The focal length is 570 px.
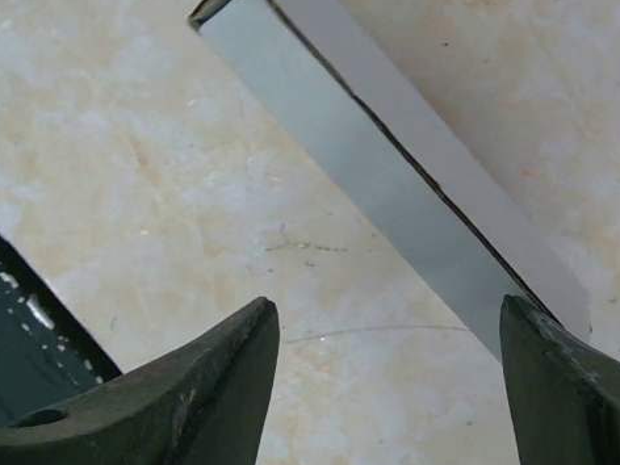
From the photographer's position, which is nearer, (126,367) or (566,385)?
(566,385)

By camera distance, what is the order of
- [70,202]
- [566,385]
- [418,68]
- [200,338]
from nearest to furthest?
[566,385] → [200,338] → [418,68] → [70,202]

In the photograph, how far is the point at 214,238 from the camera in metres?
0.237

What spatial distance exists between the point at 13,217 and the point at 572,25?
231 mm

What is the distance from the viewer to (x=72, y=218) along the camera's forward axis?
9.56 inches

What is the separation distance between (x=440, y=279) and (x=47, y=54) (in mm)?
178

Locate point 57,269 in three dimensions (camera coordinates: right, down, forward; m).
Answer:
(-0.100, 0.015, 0.248)

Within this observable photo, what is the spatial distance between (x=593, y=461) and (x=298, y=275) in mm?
168

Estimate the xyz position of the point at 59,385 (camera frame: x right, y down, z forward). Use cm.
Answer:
(-10.3, 6.4, 25.7)

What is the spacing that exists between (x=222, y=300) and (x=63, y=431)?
17.3cm

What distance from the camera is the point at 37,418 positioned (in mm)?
82

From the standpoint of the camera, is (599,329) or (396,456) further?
(396,456)

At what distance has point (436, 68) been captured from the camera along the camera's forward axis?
21.1cm

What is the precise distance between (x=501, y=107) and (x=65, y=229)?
7.06 inches

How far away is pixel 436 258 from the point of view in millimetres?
132

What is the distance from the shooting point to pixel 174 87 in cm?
22.6

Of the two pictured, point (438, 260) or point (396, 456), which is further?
point (396, 456)

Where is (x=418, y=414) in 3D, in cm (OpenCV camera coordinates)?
(4.7, 7.9, 24.2)

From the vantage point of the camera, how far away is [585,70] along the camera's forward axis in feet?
0.668

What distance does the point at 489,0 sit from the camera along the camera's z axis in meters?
0.203

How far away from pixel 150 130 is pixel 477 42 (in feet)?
0.426

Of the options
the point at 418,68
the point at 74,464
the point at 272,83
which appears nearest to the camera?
the point at 74,464

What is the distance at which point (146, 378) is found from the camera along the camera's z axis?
96mm
